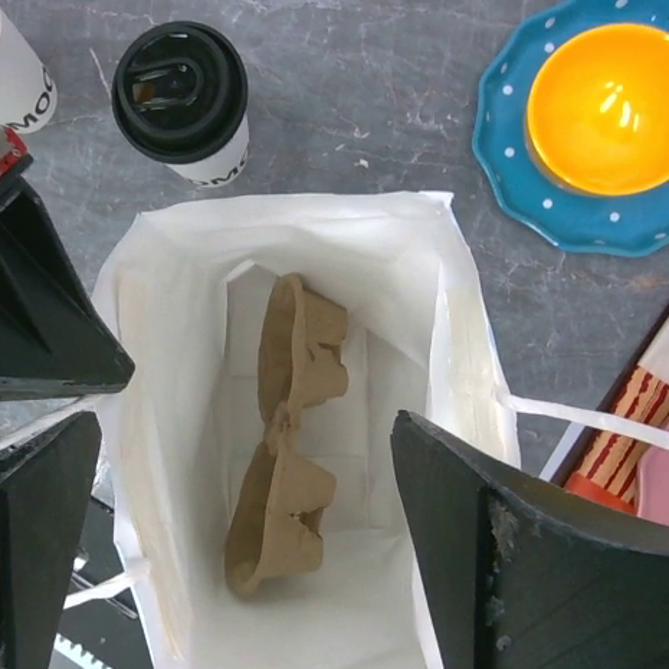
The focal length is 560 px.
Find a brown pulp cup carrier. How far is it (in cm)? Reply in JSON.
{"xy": [272, 543], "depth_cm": 32.9}
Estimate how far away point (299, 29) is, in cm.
46.0
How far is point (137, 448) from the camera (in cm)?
22.0
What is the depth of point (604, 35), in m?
0.366
